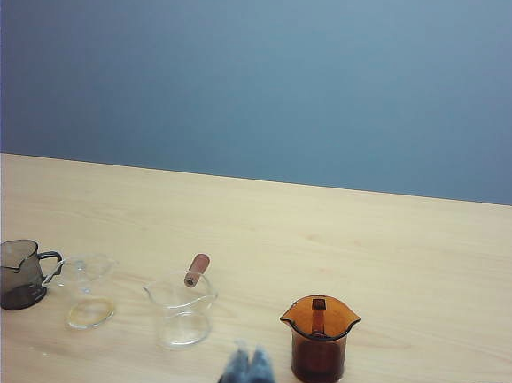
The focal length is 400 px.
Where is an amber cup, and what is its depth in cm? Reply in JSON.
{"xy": [319, 340], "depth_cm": 34.4}
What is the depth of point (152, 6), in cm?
82.9
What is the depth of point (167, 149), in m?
0.954
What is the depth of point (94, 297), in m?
0.479
